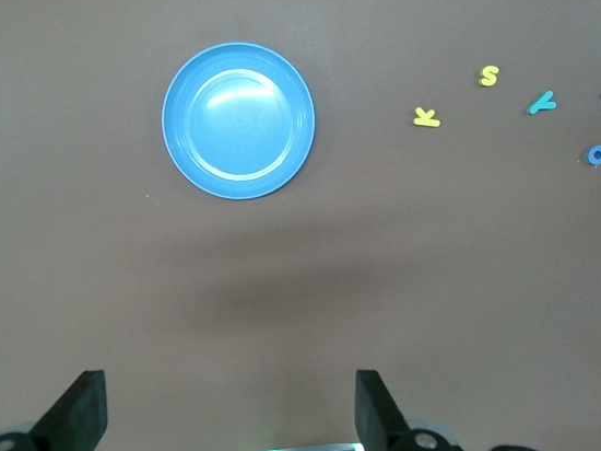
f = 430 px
The depth of the blue plate located at (237,104) is 55.5 centimeters.
The blue plate located at (237,104) is roughly 19.6 centimeters across.
